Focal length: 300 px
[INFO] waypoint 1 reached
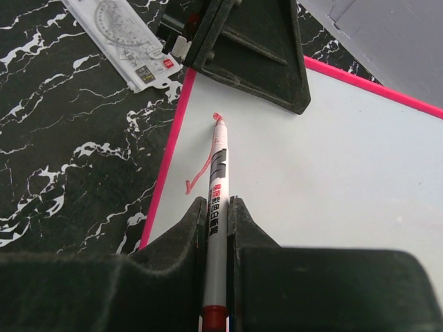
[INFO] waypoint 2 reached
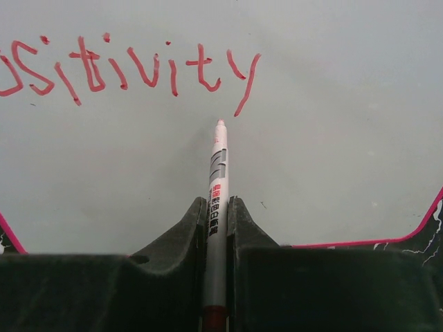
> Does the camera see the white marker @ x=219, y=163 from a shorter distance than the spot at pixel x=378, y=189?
Yes.
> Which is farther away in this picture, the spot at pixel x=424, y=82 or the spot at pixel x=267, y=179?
The spot at pixel x=267, y=179 is more distant.
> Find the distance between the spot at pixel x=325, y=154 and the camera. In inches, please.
Depth: 9.8 inches.
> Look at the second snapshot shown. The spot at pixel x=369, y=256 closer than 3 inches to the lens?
Yes.
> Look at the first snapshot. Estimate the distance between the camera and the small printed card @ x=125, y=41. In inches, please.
Estimated at 17.4 inches.
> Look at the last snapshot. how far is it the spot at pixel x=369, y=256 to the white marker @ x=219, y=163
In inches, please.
Estimated: 5.0 inches.
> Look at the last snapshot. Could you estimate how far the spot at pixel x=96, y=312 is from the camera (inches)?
Maybe 1.2 inches.
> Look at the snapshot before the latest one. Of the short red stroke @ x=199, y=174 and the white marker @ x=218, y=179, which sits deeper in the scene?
The short red stroke, I'd say.
